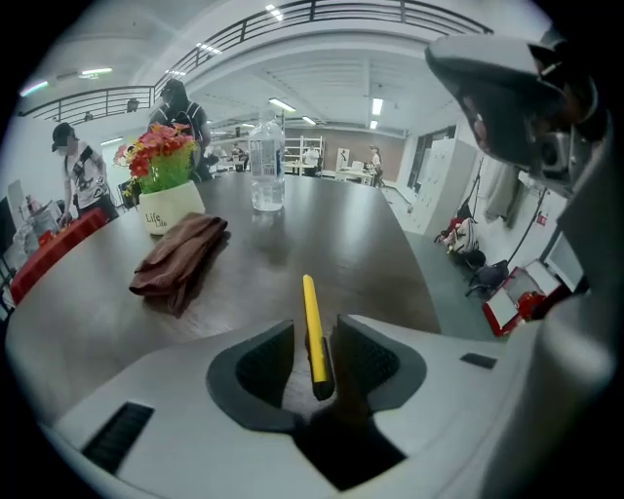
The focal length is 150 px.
Prompt: how far is the spot at pixel (224, 258) from the dark table at (370, 254) in real life
Measure in cm. Round it.
Response: 20 cm.

Prompt: Along the viewing direction, how far away is the dark table at (370, 254) in cm? Round it.
Response: 21 cm.

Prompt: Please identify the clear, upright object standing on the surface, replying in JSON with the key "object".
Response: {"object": "plastic bottle"}

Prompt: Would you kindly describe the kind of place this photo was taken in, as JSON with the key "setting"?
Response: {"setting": "large indoor room with an upper railing and ceiling lights"}

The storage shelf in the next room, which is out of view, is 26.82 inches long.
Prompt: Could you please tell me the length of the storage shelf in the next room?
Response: 26.82 inches

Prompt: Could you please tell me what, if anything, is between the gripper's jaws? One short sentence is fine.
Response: A slim yellow object with a black end is between the gripper's jaws.

